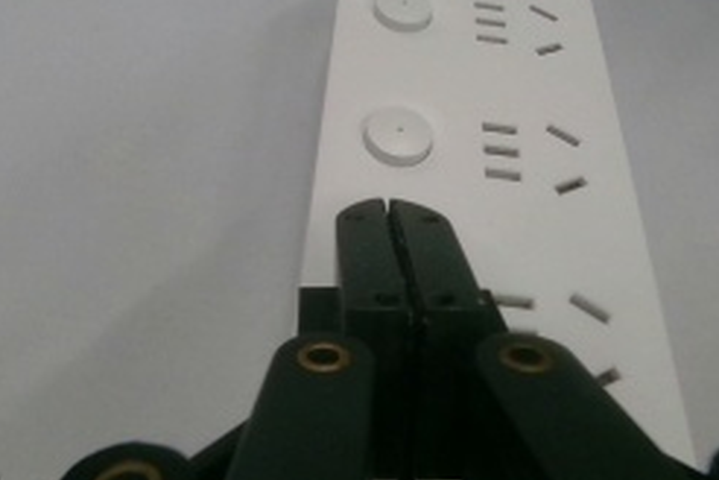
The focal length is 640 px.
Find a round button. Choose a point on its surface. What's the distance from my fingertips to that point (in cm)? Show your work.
Where the fingertips would meet: pixel (375, 262), depth ≈ 11.4 cm
Round button: pixel (398, 139), depth ≈ 13.0 cm
Ahead = object depth − fingertip depth = 13.0 − 11.4 = 1.6 cm
Right of the fingertips ≈ 0.6 cm
Down from the fingertips ≈ -2.4 cm
Distance = √(ahead² + right² + down²) = √(1.6² + 0.6² + (-2.4)²) = 2.9 cm
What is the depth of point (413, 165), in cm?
12.9
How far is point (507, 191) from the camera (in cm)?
12.8
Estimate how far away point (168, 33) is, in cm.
18.8
